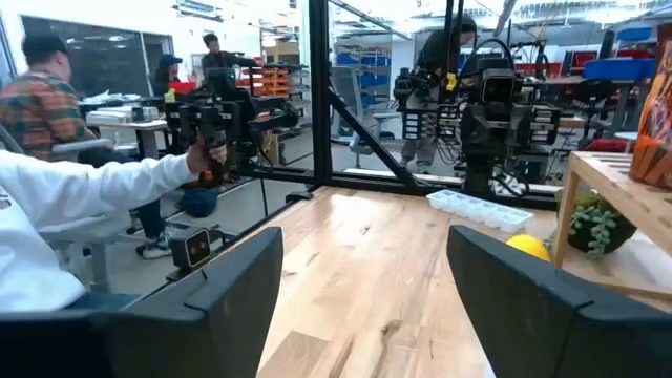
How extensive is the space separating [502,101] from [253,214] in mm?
2376

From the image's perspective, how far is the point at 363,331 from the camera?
35.5cm

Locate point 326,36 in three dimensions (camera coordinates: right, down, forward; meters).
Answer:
(-0.018, -0.335, 0.755)

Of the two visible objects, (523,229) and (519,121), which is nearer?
(519,121)

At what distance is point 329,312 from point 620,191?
297 millimetres

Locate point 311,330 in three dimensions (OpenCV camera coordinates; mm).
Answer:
(-24, 151, 358)

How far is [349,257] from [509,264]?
0.43 metres

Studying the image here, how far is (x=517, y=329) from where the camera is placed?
73 mm

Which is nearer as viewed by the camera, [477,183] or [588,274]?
[588,274]

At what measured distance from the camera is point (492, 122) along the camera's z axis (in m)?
0.55

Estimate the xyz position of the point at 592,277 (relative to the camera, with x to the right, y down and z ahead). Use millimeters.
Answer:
(332, 117, 432)

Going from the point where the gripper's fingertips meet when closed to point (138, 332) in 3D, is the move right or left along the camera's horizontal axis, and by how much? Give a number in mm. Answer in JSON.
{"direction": "left", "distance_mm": 35}

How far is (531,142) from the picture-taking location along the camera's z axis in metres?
0.54

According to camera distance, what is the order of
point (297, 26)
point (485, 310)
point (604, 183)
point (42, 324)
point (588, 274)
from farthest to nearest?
point (297, 26) → point (588, 274) → point (604, 183) → point (485, 310) → point (42, 324)

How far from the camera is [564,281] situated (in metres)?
0.07

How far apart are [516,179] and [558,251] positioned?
1.179 ft

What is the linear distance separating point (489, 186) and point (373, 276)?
15.73 inches

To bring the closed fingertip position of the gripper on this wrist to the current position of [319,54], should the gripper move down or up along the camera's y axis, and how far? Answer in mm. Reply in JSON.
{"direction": "up", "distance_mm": 316}

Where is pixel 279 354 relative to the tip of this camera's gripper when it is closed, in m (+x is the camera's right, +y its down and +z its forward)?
(-0.063, 0.143, 0.216)

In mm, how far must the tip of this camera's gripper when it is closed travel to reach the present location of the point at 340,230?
492

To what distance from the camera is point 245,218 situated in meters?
2.65

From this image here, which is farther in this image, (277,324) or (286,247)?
(286,247)

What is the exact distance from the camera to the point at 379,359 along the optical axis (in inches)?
12.52

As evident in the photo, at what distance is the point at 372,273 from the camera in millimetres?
461

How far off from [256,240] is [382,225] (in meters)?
0.54

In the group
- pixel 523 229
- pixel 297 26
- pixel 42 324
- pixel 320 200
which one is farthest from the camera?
pixel 297 26

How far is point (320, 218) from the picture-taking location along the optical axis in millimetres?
646
